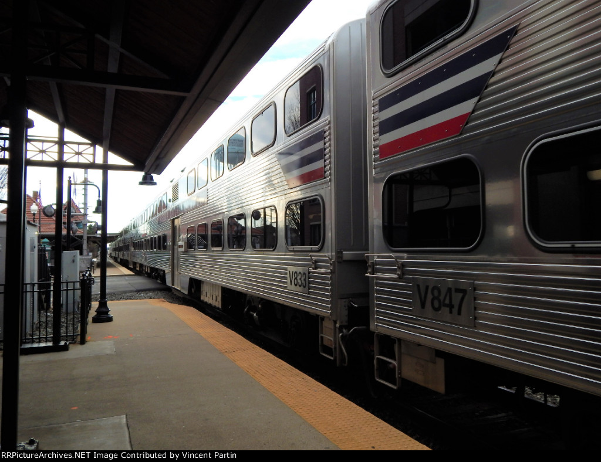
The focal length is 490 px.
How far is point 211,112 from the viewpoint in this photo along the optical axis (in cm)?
519

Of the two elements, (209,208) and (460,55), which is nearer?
(460,55)

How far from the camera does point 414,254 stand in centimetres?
401

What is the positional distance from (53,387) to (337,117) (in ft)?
13.3

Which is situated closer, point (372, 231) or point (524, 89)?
point (524, 89)

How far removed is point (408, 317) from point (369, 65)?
95.1 inches

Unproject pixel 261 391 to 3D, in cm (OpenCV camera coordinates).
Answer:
(-37, 153, 469)

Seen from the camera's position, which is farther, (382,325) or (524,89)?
(382,325)

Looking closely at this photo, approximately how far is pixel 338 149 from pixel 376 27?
4.30 ft

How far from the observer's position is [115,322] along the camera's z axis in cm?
914

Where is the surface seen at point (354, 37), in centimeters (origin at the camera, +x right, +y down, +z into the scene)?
(61, -219, 558)

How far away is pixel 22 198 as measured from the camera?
124 inches

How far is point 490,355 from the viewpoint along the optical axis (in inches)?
127

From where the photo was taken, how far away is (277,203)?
689 centimetres

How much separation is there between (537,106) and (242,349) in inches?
191

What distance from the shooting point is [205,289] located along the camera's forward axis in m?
12.1

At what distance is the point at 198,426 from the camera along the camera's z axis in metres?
3.81

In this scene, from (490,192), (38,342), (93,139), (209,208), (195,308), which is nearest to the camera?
(490,192)

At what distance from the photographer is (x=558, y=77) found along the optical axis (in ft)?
9.35

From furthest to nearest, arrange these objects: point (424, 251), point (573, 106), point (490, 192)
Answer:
1. point (424, 251)
2. point (490, 192)
3. point (573, 106)

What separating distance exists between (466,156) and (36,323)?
8164mm

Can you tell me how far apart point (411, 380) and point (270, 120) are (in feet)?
14.5

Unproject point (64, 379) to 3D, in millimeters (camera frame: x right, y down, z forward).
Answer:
(-2516, 1579, 5258)
